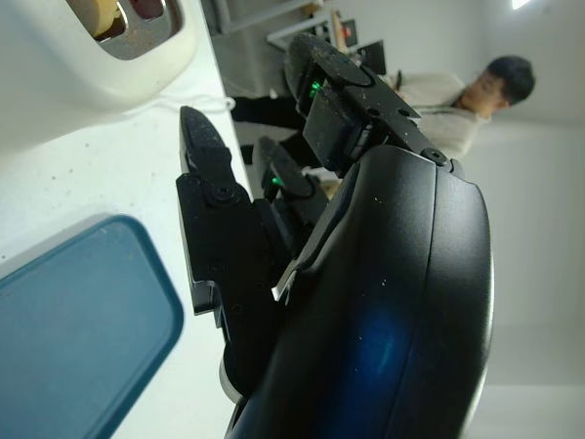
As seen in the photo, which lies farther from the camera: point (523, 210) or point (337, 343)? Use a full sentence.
Of point (523, 210) and point (337, 343), the one farther from the camera is point (523, 210).
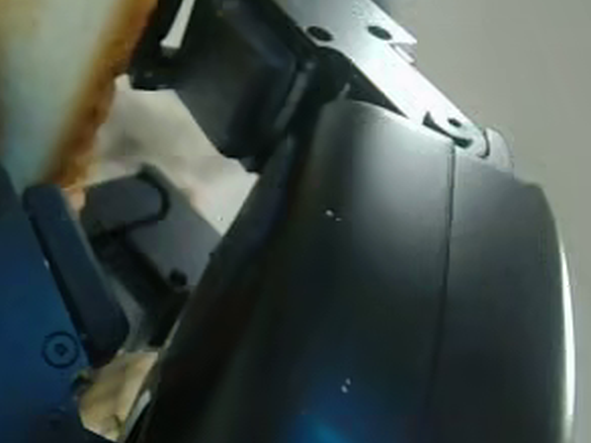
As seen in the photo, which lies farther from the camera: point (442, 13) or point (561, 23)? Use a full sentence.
Of point (442, 13) and point (561, 23), the one farther from the camera is point (442, 13).
